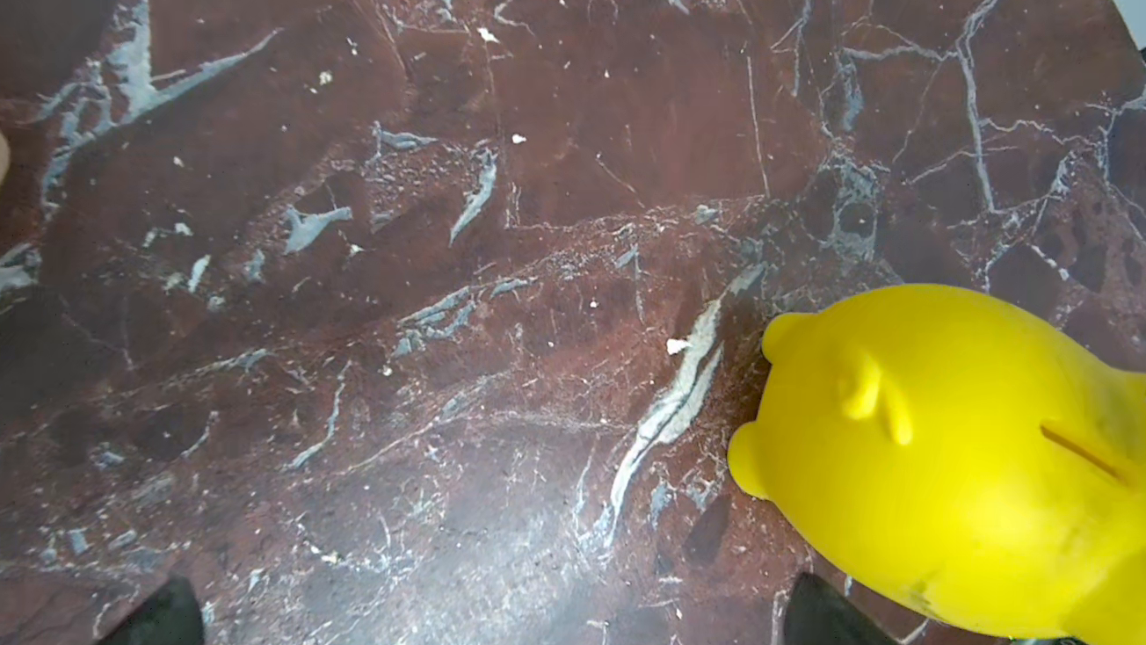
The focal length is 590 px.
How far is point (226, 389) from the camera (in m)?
0.195
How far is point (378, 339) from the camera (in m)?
0.210
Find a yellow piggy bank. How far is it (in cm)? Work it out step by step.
Location: (976, 467)
Opposite edges: (959, 626), (1052, 327)
Size in pixels = √((1052 − 959)² + (626 − 327)²) = 313 px
Physical size ≈ 8.7 cm
Distance = focal length × physical size / size in pixels = 590 × 8.7 / 313 = 16.4 cm
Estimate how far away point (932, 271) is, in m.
0.284
